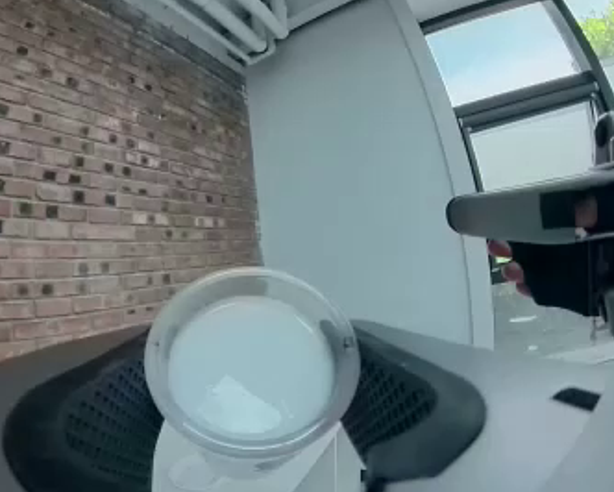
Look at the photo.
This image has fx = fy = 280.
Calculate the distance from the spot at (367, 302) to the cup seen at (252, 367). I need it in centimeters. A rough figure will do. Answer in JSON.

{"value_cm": 139}

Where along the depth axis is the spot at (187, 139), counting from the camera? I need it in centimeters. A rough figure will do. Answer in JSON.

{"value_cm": 115}

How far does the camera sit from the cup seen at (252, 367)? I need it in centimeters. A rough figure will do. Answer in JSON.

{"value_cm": 8}

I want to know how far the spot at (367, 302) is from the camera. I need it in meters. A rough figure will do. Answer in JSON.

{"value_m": 1.41}

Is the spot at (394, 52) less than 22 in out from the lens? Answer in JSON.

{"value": false}

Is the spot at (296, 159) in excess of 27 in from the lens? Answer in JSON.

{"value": true}

